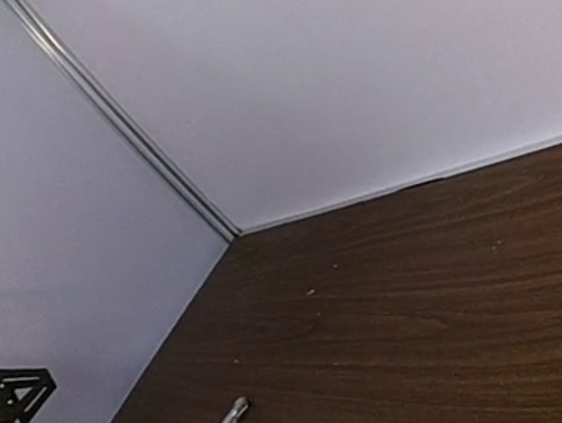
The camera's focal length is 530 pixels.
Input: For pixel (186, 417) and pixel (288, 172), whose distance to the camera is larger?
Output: Pixel (288, 172).
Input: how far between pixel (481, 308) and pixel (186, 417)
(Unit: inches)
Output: 17.1 inches.
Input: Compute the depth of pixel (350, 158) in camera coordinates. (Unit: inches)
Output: 31.0 inches.
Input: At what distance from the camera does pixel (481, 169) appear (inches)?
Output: 24.9 inches.
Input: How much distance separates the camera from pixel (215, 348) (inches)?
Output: 30.6 inches.
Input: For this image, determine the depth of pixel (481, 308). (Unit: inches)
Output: 18.3 inches.
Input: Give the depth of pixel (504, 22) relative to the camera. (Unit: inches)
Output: 20.2 inches.
